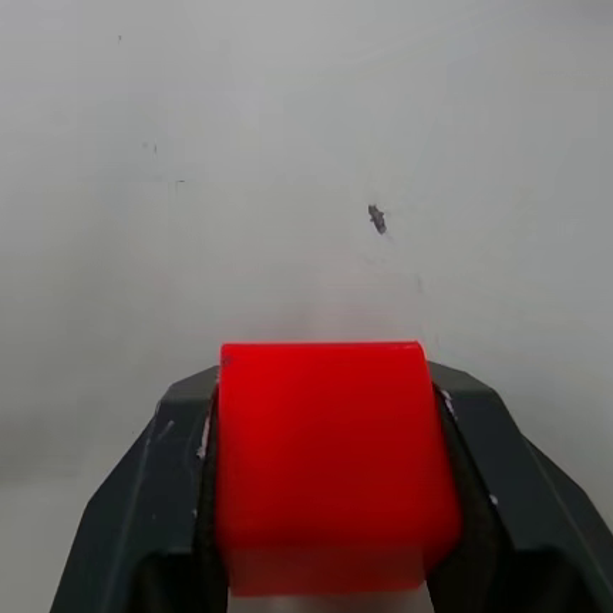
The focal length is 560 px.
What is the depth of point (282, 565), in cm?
7.0
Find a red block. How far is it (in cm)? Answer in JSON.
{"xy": [336, 489], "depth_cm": 6.7}
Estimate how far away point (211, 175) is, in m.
0.128
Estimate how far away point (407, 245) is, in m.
0.112
